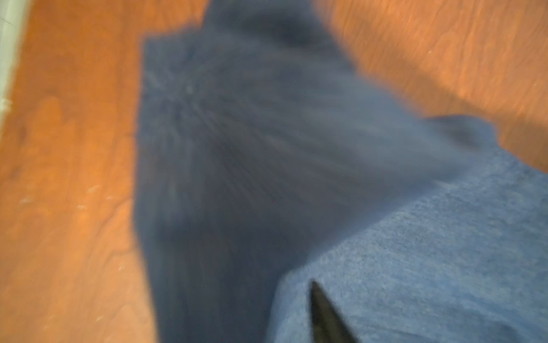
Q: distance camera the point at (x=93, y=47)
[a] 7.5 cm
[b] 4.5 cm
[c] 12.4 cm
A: [c] 12.4 cm
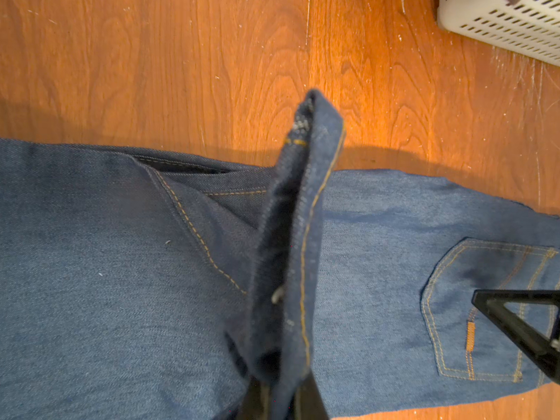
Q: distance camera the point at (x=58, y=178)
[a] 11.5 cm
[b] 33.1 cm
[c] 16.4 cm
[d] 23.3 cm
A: [c] 16.4 cm
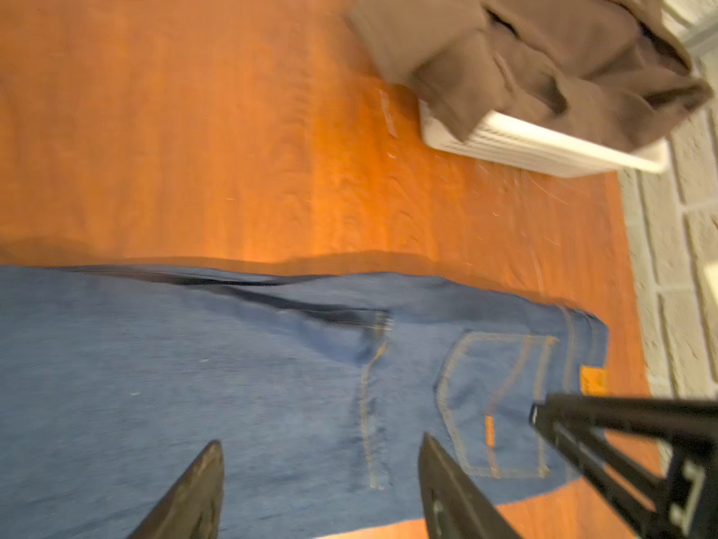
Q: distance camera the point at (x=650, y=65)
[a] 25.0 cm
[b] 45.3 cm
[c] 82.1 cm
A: [b] 45.3 cm
